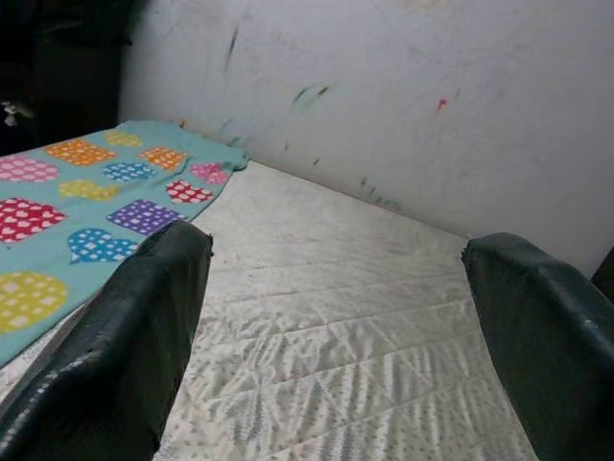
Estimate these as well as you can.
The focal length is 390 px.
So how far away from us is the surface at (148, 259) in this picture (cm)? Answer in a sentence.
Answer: The camera sees the surface at (148, 259) at a depth of 7.4 cm.
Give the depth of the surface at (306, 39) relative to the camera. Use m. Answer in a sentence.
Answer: The surface at (306, 39) lies at roughly 1.265 m from the camera.
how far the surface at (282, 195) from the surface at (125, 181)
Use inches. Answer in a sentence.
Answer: Taking depth into account, the surface at (282, 195) and the surface at (125, 181) are 17.5 in apart.
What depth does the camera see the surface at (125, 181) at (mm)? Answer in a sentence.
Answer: Relative to the camera, the surface at (125, 181) sits at a depth of 987 mm.
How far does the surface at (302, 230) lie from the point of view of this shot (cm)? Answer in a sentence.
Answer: In this image, the depth of the surface at (302, 230) is roughly 105.1 cm.
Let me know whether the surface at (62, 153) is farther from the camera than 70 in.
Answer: No
